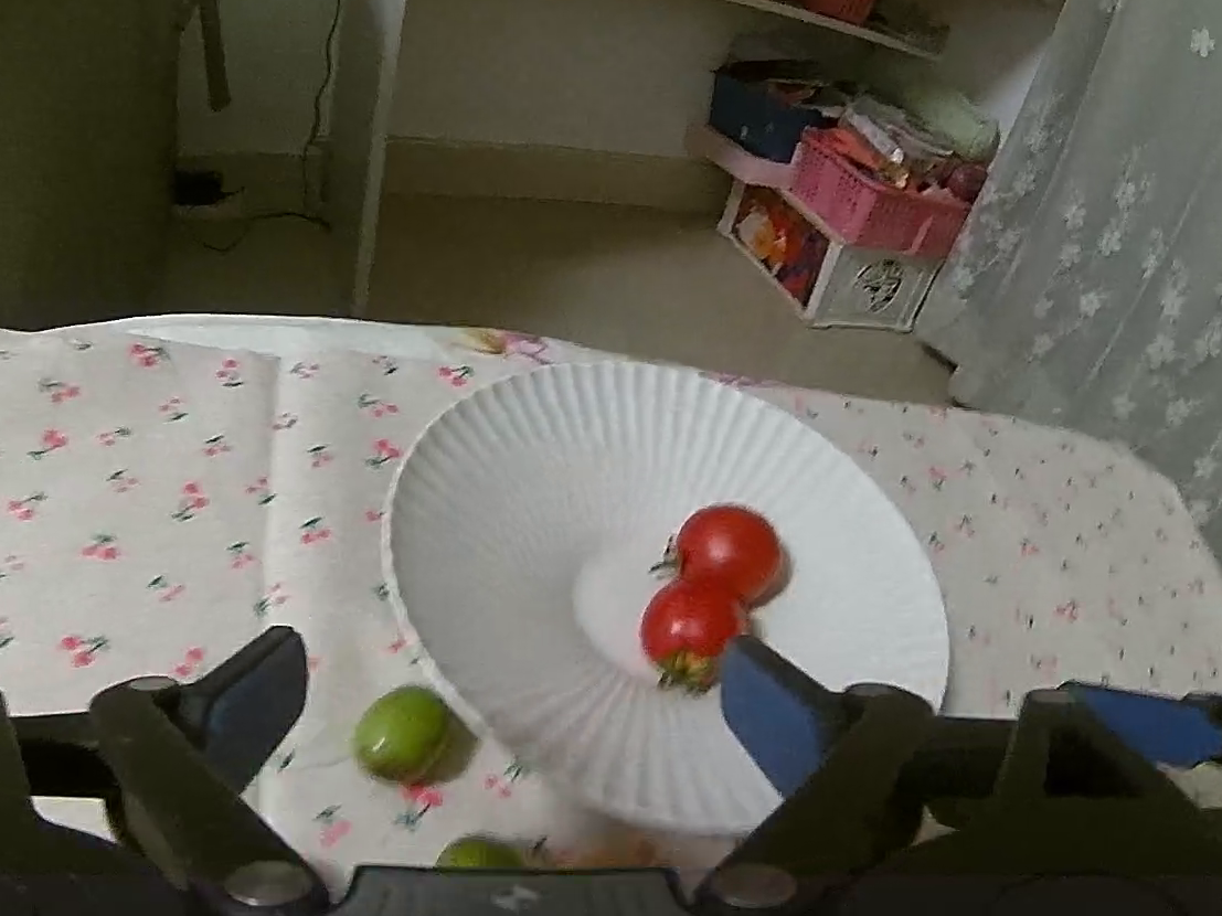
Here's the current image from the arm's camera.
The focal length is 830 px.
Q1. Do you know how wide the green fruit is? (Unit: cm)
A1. Around 2.8 cm.

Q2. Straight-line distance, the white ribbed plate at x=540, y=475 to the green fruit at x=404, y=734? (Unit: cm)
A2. Around 12.4 cm.

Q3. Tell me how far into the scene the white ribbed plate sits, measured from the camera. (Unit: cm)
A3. Around 32.3 cm.

